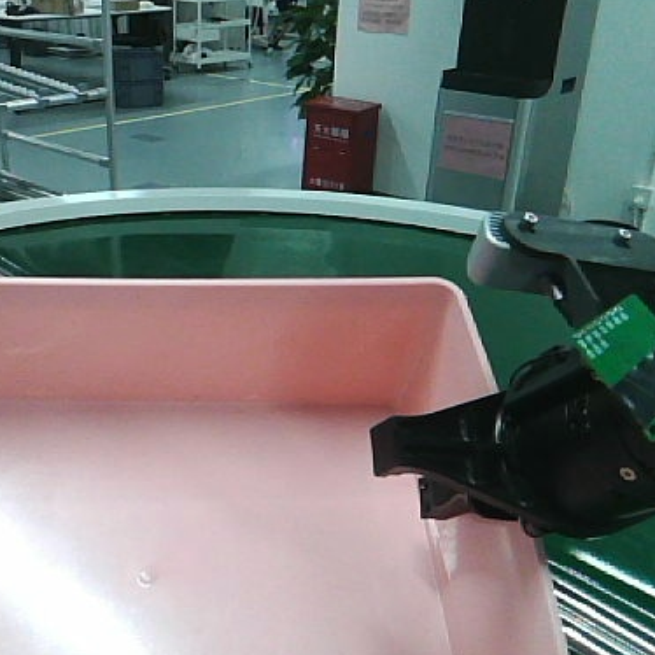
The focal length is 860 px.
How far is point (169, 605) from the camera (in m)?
0.433
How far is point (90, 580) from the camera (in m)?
0.440
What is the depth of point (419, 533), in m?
0.462
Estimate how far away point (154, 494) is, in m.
0.473
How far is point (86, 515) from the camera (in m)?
0.463
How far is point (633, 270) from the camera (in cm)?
34.4
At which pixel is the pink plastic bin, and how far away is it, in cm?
(121, 535), 45.7 cm
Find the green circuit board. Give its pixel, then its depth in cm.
(624, 347), 28.0 cm
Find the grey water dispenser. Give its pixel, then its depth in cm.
(503, 132), 327.5 cm
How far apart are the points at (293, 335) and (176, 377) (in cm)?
7.4
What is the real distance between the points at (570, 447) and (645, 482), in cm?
2.9
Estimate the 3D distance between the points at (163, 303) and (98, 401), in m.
0.089
